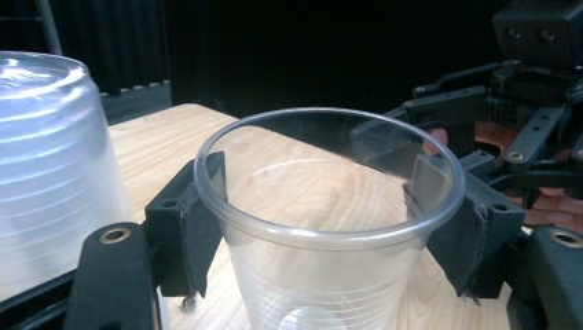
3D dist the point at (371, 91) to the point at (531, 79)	89.0 cm
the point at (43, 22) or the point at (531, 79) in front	the point at (531, 79)
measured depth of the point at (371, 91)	101.9 cm
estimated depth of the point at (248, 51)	121.6 cm
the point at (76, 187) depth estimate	8.7 cm
